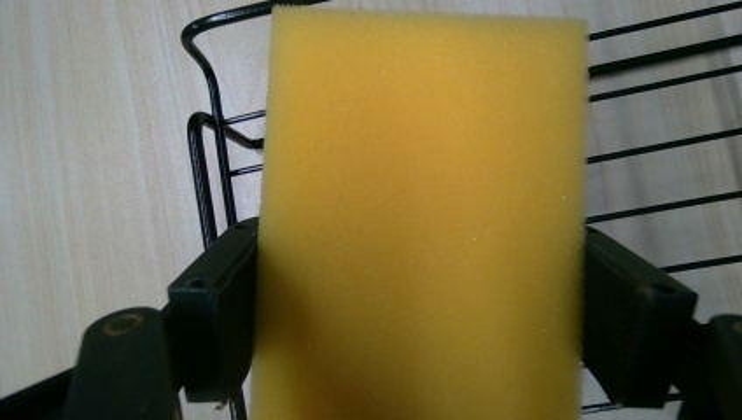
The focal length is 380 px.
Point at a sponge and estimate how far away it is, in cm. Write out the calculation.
Position in the image: (420, 217)
Endpoints: (260, 212), (582, 221)
Apparent size = √((582 - 260)² + (221 - 212)²) = 322 px
Actual size ≈ 6.2 cm
Distance from the camera = focal length · actual size / apparent size = 380 · 6.2 / 322 = 7.3 cm
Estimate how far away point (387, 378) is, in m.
0.069
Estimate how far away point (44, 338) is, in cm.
16.5
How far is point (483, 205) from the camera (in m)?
0.069
